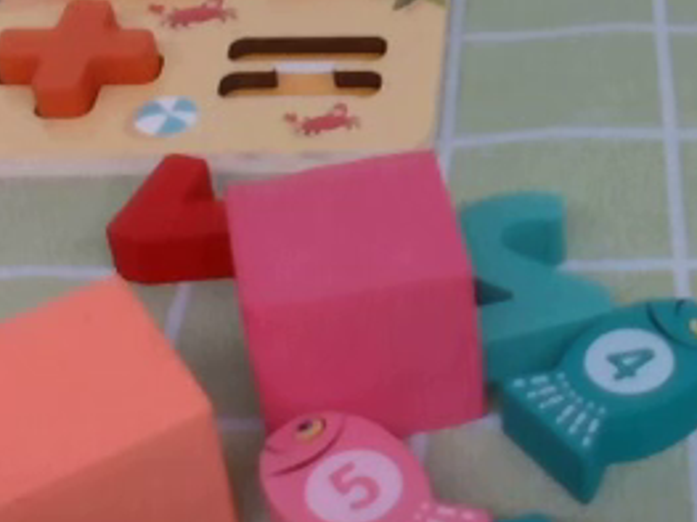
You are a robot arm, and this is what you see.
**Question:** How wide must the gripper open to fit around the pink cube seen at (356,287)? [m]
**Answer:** 0.037 metres

